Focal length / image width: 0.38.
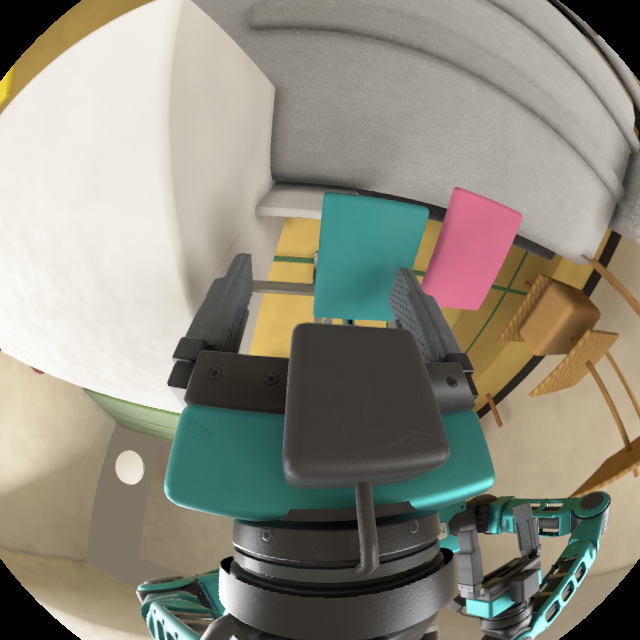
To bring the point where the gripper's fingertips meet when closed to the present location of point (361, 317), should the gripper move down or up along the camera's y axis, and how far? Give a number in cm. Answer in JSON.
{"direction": "down", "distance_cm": 2.6}

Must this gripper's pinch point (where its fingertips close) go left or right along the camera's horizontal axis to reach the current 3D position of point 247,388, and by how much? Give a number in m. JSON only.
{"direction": "left", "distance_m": 0.024}

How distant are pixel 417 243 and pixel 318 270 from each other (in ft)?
0.235

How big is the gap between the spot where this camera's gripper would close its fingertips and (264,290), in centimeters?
15.9

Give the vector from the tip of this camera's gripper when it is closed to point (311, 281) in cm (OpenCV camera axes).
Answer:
(-4.8, -17.3, 109.0)

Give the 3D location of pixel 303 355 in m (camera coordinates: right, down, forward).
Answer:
(-0.003, 0.007, 0.049)

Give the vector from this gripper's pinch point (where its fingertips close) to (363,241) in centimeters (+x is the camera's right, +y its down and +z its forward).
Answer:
(2.5, -2.3, -0.6)

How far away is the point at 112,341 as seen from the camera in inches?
8.87

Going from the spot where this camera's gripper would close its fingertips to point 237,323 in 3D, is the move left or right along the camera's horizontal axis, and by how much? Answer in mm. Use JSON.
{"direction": "left", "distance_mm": 47}

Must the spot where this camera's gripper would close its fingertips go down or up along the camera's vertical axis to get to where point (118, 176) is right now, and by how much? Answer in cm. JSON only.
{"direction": "up", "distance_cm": 7.5}

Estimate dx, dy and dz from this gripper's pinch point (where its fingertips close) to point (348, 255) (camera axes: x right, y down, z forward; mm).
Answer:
(16, -15, 1)

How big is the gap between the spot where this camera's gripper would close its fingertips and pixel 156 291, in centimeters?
15.2

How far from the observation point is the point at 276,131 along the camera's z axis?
409 mm

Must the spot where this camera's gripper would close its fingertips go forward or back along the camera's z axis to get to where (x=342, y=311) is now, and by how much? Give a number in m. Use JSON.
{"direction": "forward", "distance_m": 0.034}

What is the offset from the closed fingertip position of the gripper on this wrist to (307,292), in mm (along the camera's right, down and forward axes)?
(-19, -6, 145)

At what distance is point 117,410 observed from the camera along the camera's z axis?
7.143 feet

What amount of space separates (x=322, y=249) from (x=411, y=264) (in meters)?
0.065

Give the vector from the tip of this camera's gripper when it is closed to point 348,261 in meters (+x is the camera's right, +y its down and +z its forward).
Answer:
(0.016, -0.011, 0.004)

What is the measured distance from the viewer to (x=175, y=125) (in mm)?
103

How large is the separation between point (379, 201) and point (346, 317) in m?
0.096
